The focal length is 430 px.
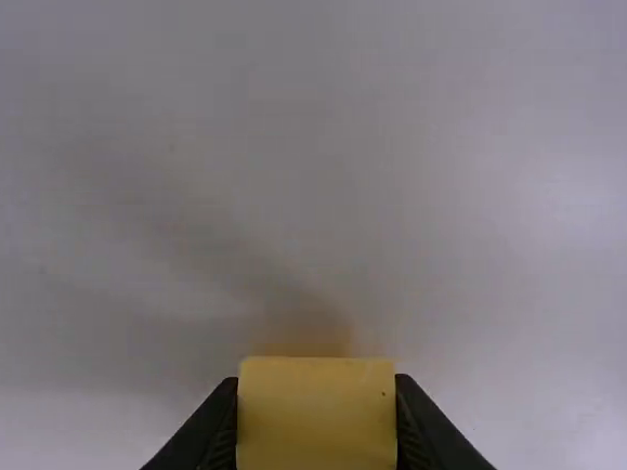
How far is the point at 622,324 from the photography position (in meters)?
0.122

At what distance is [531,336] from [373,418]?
6.1cm

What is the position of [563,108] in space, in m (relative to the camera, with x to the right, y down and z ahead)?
(0.054, -0.027, 0.091)

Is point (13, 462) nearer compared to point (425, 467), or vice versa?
point (425, 467)

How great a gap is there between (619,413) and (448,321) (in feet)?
0.272

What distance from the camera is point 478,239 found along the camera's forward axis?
10.1cm

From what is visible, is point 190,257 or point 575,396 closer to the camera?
point 190,257

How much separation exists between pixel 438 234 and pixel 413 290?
1.6 centimetres

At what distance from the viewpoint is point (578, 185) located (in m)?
0.098

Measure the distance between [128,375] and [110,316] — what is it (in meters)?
0.018

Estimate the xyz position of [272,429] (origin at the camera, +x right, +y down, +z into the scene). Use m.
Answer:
(-0.008, 0.039, 0.084)

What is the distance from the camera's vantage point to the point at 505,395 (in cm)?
12.8

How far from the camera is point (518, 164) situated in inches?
3.70

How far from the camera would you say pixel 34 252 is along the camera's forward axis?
87 millimetres

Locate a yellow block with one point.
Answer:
[317, 421]

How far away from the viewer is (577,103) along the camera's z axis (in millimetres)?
91

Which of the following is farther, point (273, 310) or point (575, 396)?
point (575, 396)

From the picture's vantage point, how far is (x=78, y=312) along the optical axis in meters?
0.094
